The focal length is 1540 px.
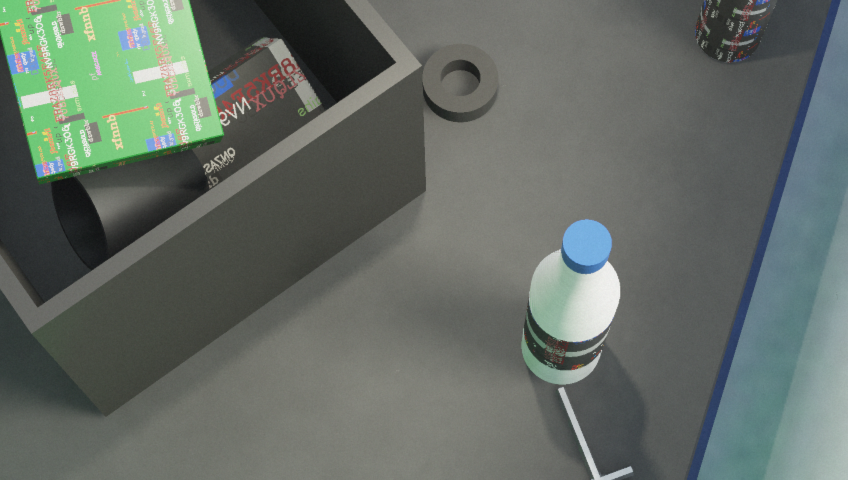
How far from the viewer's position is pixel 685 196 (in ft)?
3.964

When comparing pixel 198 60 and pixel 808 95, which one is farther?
pixel 808 95

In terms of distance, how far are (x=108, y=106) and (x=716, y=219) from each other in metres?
0.477

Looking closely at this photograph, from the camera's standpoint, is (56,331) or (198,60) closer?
(56,331)

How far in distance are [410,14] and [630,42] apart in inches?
7.12

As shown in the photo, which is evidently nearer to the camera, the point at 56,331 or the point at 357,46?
the point at 56,331

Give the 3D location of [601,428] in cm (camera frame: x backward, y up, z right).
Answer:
(-114.6, -14.0, 13.2)

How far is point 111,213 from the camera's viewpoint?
1042 mm

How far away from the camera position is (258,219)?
103.6 centimetres

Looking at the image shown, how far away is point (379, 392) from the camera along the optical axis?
115.8 cm

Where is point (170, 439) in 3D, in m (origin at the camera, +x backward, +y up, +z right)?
(-1.148, -0.148, -0.188)

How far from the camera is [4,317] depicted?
1.182 m

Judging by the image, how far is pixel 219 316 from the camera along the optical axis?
3.735ft

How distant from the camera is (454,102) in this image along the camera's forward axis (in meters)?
1.218

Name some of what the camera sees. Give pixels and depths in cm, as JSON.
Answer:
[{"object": "bottle", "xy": [571, 306], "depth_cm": 100.8}]

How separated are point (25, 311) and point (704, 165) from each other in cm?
54.6

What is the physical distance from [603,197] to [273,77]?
27.4 centimetres

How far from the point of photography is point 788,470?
1197 mm
